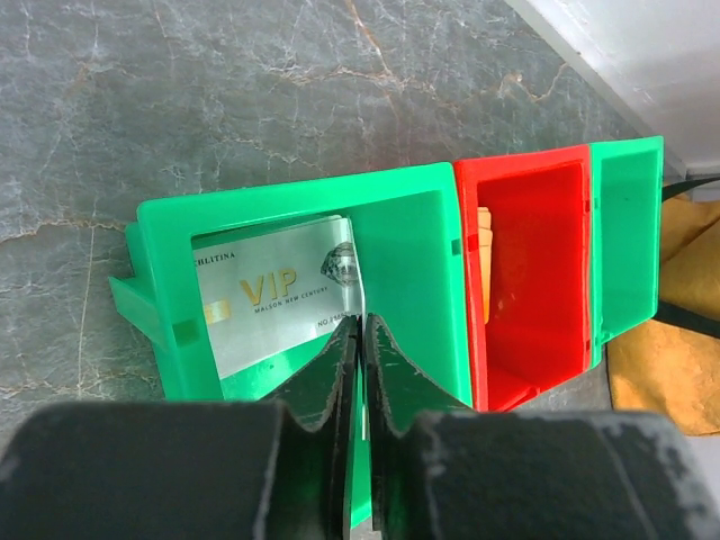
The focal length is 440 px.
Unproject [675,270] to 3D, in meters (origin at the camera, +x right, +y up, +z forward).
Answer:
(0.296, 0.001, 0.418)

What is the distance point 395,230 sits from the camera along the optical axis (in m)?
0.201

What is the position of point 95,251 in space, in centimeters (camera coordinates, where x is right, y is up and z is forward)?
(-10.5, 0.8, 16.9)

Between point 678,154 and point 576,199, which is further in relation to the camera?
point 678,154

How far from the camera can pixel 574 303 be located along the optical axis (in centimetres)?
27.4

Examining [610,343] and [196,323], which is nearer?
[196,323]

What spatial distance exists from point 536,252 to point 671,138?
445 mm

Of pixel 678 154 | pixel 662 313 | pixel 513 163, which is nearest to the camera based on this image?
pixel 513 163

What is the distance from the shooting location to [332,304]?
8.65 inches

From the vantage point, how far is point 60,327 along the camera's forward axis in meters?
0.164

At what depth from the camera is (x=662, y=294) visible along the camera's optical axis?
416 mm

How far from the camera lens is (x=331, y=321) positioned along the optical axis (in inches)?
8.69

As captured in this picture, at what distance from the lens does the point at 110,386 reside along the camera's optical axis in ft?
0.581

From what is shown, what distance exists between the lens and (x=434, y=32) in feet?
0.899

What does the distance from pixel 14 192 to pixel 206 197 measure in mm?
89

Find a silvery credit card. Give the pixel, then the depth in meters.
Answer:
[276, 294], 0.198 meters

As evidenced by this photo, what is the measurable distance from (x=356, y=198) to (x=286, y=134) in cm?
8.8

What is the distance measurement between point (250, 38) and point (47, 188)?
107 mm

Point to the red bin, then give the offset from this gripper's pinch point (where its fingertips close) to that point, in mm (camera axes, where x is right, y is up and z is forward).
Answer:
[530, 286], offset (111, 10, 145)
